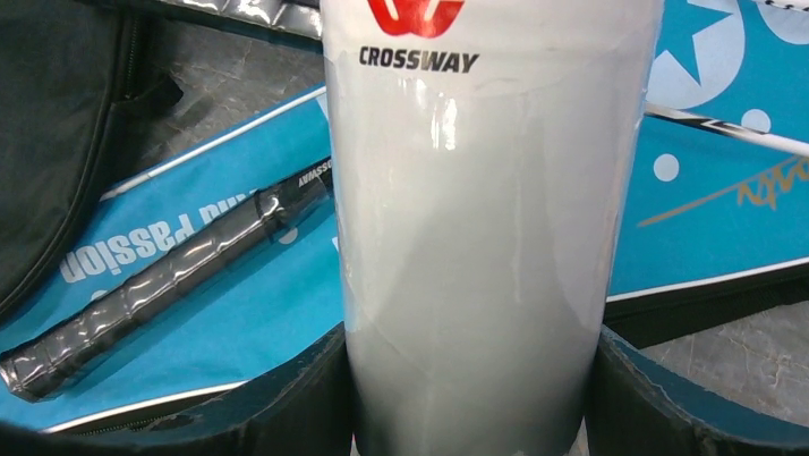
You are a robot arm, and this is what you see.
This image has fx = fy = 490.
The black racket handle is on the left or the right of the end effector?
left
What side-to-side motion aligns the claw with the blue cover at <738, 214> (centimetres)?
right 15.5 centimetres
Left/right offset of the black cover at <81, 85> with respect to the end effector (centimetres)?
left 19.4 centimetres
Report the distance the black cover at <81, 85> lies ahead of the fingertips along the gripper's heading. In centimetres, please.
14.2 centimetres
